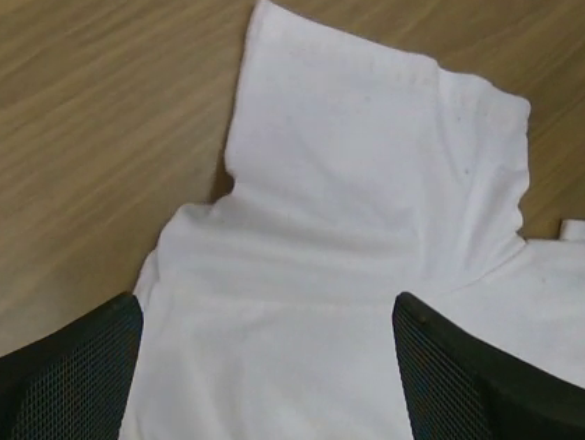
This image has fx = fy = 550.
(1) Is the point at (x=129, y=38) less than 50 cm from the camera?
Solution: yes
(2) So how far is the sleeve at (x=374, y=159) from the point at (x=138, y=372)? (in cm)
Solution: roughly 16.9 cm
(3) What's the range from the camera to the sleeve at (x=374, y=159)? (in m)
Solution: The depth is 0.311 m.
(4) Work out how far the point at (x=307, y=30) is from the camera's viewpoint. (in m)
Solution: Roughly 0.301 m from the viewpoint.
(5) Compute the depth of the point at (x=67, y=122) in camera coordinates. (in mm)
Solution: About 262 mm from the camera.
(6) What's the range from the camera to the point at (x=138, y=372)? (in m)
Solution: Estimated at 0.267 m.
